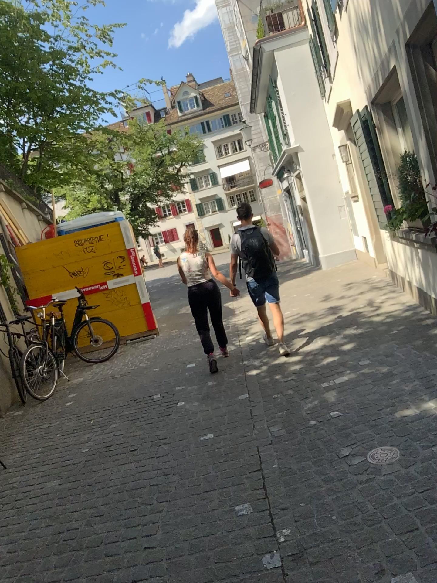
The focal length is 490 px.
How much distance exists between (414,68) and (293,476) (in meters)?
3.16

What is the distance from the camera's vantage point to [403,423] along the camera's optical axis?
3025 millimetres

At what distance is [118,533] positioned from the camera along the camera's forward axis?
2.67 metres

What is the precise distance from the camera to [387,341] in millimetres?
4703

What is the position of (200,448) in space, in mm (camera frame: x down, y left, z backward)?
(1145, 137, -3525)

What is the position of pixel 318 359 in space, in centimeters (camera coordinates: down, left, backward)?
(69, -98, -482)

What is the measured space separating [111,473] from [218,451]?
0.77 m

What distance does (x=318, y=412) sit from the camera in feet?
11.8

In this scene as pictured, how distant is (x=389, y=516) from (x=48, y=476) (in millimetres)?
2513

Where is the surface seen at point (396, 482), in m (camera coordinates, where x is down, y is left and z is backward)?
(0.97, -0.89, -2.47)

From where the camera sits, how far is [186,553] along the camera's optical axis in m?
2.37

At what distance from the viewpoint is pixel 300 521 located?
7.83 feet

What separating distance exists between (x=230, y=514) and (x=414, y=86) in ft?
11.2

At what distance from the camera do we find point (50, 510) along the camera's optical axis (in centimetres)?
310

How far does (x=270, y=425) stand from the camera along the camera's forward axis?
3600mm

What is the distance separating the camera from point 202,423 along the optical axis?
4.00 meters
